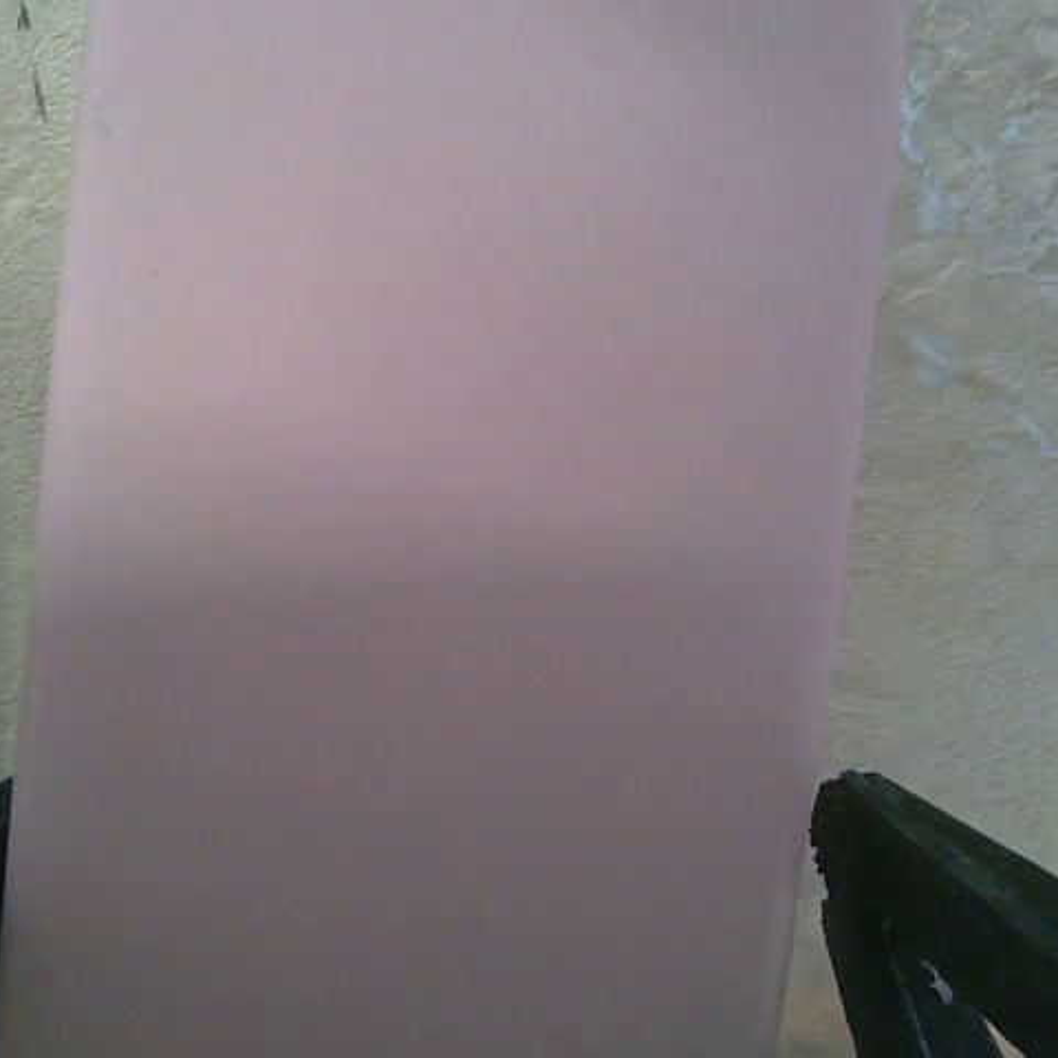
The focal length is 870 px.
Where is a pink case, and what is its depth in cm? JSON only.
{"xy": [463, 347], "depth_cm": 7.0}
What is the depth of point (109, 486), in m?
0.068
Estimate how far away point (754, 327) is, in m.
0.073
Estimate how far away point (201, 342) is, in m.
0.068
